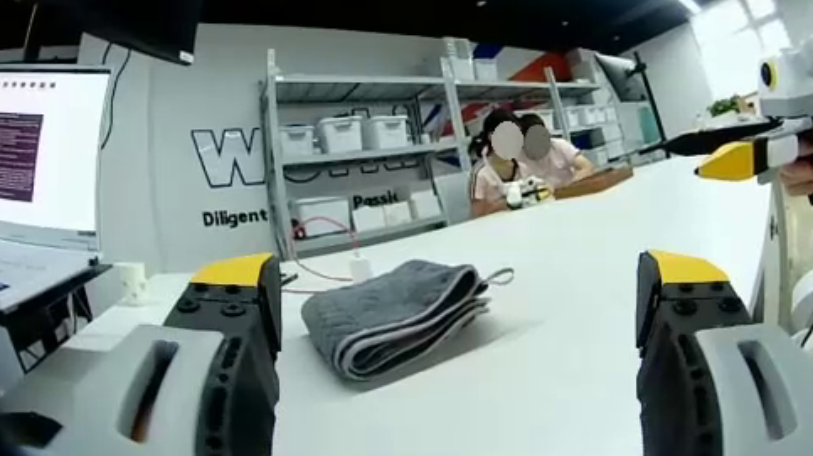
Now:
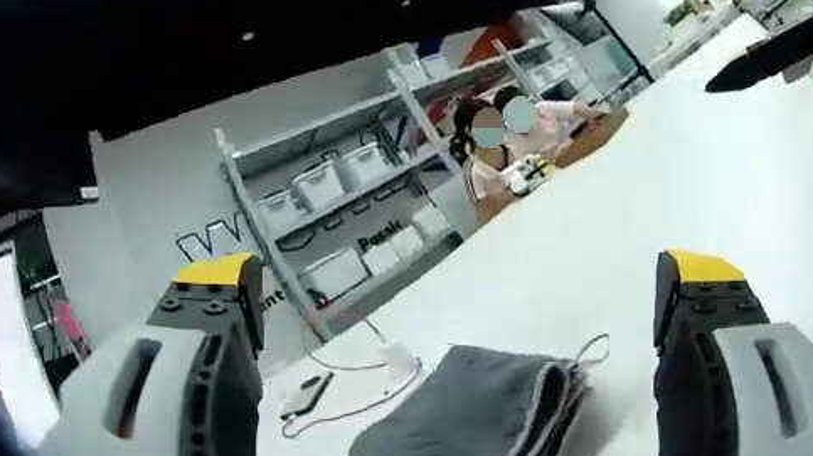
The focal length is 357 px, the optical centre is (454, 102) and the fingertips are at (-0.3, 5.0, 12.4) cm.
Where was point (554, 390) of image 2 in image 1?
[467, 285]
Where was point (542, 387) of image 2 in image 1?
[459, 280]
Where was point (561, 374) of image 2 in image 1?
[474, 276]
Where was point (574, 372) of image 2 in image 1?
[483, 284]
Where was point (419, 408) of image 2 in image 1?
[373, 284]
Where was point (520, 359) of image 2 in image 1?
[453, 267]
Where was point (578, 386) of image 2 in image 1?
[482, 291]
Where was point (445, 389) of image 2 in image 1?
[396, 277]
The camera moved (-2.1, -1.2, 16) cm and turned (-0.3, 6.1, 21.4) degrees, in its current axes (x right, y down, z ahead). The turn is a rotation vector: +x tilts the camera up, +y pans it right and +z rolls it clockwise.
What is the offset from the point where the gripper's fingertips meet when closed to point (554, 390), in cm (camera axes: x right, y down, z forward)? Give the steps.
In image 1: (467, 285)
Lens distortion: too large to triangulate
Depth by eye ≈ 16.6 cm
Right of the camera ≈ 6.4 cm
Down from the camera ≈ 18.5 cm
Offset = (right, down, depth) - fingertips = (6.4, 18.5, 16.6) - (-0.3, 5.0, 12.4) = (6.7, 13.5, 4.2) cm
Between the fingers? no
